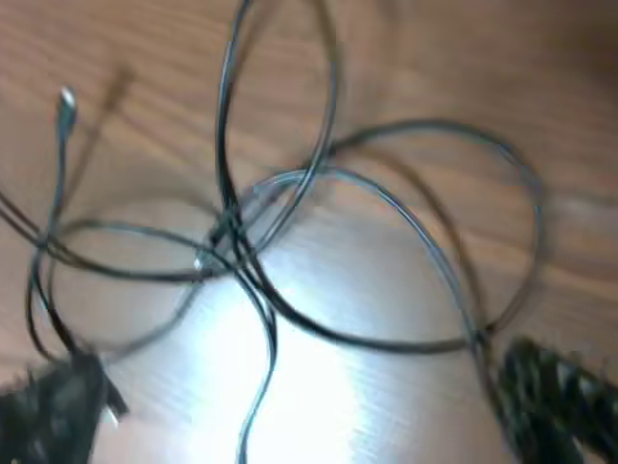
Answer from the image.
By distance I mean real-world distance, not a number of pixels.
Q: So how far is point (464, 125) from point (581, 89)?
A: 5.4 centimeters
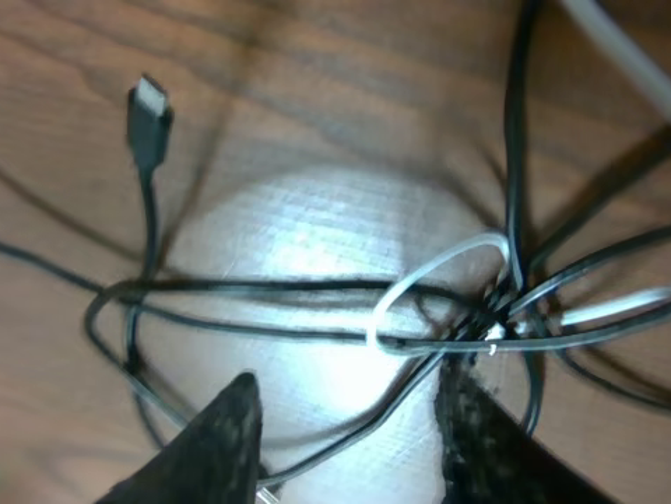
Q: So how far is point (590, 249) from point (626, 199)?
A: 1.9 centimeters
